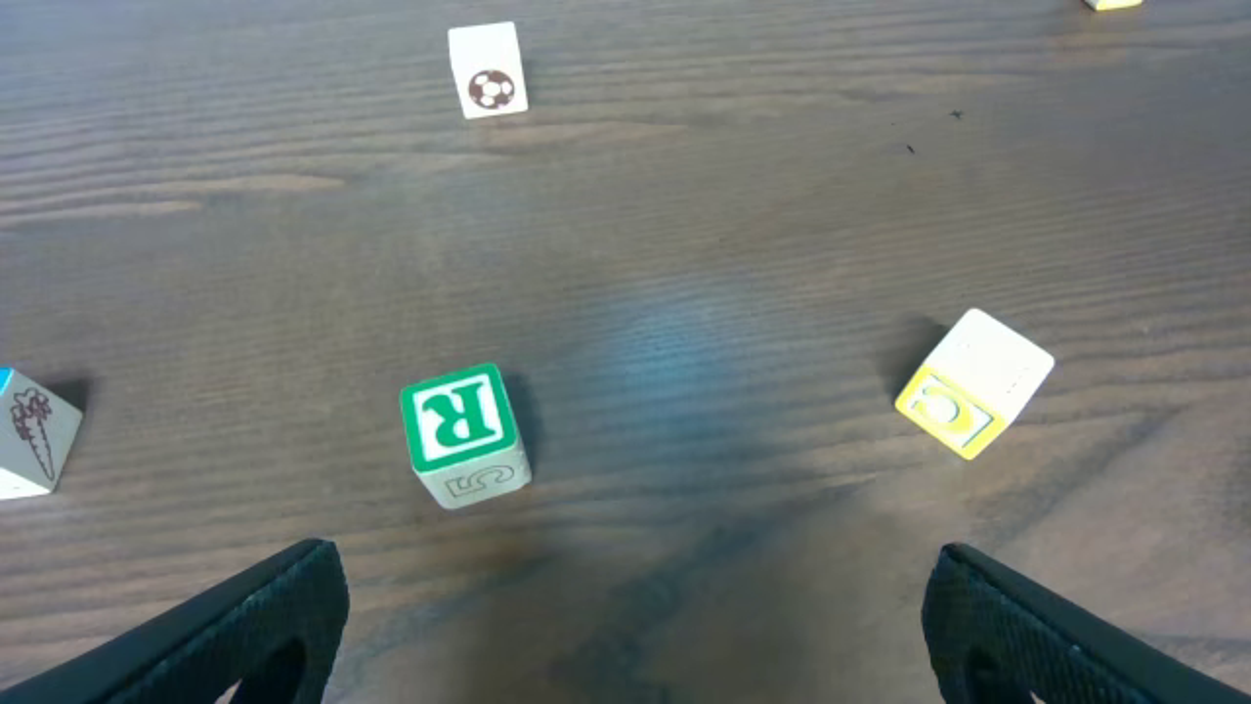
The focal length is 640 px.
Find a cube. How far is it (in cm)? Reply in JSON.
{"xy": [42, 421], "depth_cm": 20.3}
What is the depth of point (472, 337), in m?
0.236
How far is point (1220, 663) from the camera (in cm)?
17.5
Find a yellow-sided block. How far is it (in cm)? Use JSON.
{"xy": [958, 419], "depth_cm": 19.8}
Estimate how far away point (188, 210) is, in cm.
27.3
